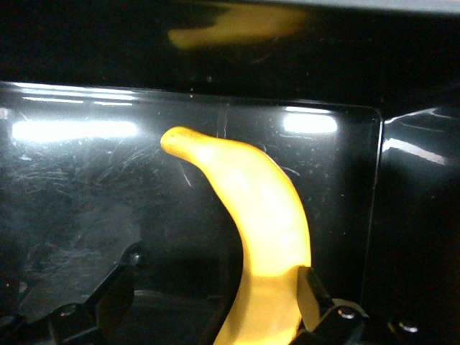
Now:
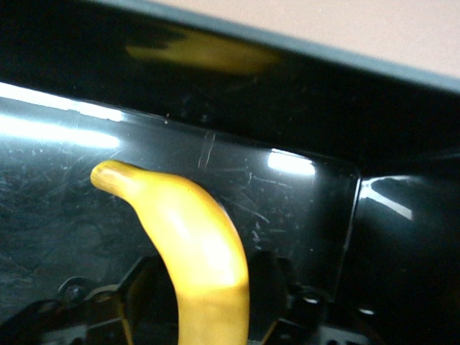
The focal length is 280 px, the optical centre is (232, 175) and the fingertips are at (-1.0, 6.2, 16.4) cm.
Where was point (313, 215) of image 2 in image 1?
[340, 162]
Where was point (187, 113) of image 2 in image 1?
[205, 84]
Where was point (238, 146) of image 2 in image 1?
[255, 108]
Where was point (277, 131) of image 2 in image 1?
[294, 87]
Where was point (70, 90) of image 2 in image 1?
[100, 81]
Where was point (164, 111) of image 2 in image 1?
[183, 85]
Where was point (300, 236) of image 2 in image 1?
[330, 183]
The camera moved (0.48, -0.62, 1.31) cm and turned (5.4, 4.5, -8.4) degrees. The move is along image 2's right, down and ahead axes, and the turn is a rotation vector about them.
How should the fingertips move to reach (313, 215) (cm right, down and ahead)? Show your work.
Same point in image 1: (340, 162)
Lens distortion: small
Corrected for the turn = (340, 162) rotated by (-5.4, -4.5, 8.4) degrees = (315, 202)
Parallax in y = 202 - 215 = -13 px
Pixels from centre = 202 - 175 = 27 px
Depth = (focal length × move down - pixels from centre × move ahead) / parallax = (280 × (-0.62) - 27 × 1.31) / (-13) = (-173.6 - 35.37) / (-13) = -208.97 / (-13) = 16.1 cm
Right of the camera = (x - centre x) × depth / focal length = (313 - 232) × 16.1 / 280 = 4.7 cm
Down from the camera = (y - centre y) × depth / focal length = (215 - 175) × 16.1 / 280 = 2.3 cm
From the fingertips = (right, down, depth) - fingertips = (4.7, 2.3, 16.1) - (-1.0, 6.2, 16.4) = (5.7, -3.9, -0.3) cm
Is that point where the fingertips would close? no
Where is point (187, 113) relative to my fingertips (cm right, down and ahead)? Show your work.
Same point in image 1: (205, 84)
Lens distortion: small
Corrected for the turn = (205, 84) rotated by (-5.4, -4.5, 8.4) degrees = (195, 107)
Parallax in x = 195 - 187 = 8 px, too small to triangulate
Estimated depth ≈ 14.8 cm
Right of the camera = (x - centre x) × depth / focal length = (187 - 232) × 14.8 / 280 = -2.4 cm
Down from the camera = (y - centre y) × depth / focal length = (113 - 175) × 14.8 / 280 = -3.3 cm
From the fingertips = (right, down, depth) - fingertips = (-2.4, -3.3, 14.8) - (-1.0, 6.2, 16.4) = (-1.4, -9.5, -1.6) cm
Is that point where the fingertips would close? no
